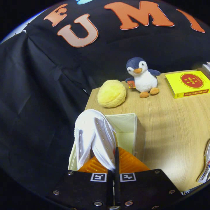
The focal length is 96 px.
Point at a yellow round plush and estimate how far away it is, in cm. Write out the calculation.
Pixel: (112, 93)
Edge pixels: (97, 93), (126, 93)
Span in the image = 126 − 97 = 29 px
Actual span ≈ 14.9 cm
Distance = focal length × actual span / span in the image = 96 × 14.9 / 29 = 49.3 cm
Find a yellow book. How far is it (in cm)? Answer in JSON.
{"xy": [189, 83], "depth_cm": 35.3}
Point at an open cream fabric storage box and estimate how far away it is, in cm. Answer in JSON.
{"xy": [127, 128], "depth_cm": 33.8}
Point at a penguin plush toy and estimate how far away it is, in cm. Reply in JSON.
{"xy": [142, 76], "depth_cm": 41.0}
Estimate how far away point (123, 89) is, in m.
0.470
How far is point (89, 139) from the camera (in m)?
0.115
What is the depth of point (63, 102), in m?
0.899
